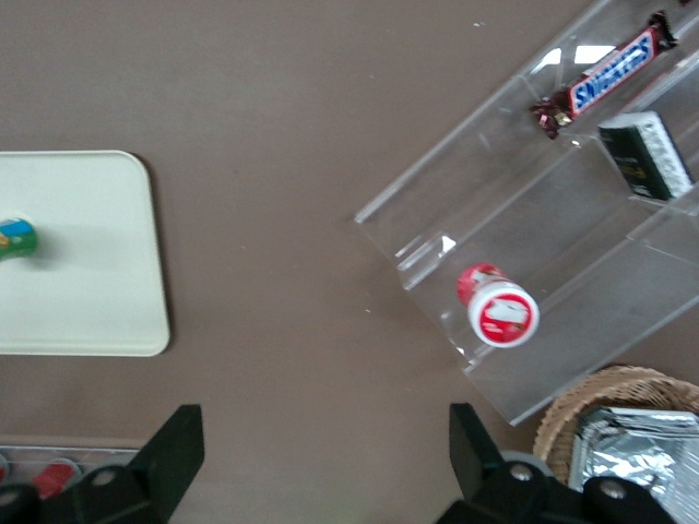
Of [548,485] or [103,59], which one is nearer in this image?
[548,485]

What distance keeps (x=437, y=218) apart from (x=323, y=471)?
39.5cm

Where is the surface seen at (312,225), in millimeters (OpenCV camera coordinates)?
(-51, -45, 512)

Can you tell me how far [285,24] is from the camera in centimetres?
45.6

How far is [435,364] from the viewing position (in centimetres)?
55.2

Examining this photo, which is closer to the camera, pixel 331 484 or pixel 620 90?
pixel 620 90

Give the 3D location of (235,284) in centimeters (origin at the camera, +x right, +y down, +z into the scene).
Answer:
(-15.2, 2.8, 53.7)

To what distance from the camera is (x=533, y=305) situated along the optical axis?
34.7cm

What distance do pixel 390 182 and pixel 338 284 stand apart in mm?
141

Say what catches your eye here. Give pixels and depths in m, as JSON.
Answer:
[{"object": "tray", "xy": [87, 306], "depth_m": 0.552}]

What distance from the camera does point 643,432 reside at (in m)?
0.479

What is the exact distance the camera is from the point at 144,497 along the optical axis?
87 mm

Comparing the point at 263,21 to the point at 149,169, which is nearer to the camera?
the point at 263,21

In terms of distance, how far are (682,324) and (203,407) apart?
25.06 inches

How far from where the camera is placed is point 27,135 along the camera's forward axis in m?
0.499

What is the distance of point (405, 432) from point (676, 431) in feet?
1.051

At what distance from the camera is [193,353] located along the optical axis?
0.565m

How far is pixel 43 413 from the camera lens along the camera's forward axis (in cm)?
60.0
